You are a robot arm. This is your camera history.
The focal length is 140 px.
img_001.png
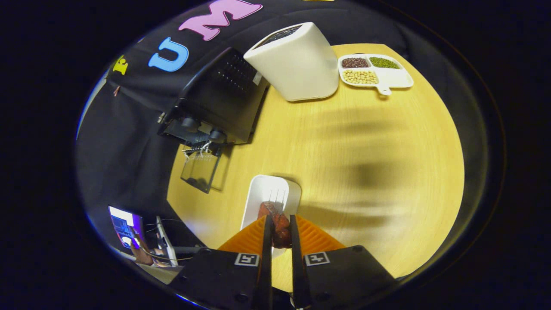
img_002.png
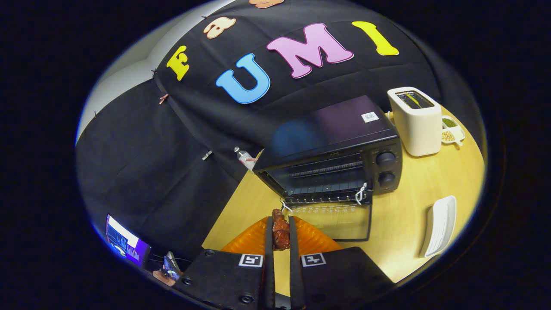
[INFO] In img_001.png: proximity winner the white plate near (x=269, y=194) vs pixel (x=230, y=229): white plate near (x=269, y=194)
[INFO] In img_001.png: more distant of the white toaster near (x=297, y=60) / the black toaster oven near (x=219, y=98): black toaster oven
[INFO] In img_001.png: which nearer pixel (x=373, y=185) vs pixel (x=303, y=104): pixel (x=373, y=185)
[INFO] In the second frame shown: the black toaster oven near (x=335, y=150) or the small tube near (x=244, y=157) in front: black toaster oven
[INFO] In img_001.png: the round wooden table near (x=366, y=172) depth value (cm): 17.2
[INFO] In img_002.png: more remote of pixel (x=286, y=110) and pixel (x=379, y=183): pixel (x=286, y=110)
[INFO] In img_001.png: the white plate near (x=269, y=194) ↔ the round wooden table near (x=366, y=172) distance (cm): 16.0
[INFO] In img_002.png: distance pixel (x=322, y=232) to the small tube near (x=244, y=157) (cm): 52.3
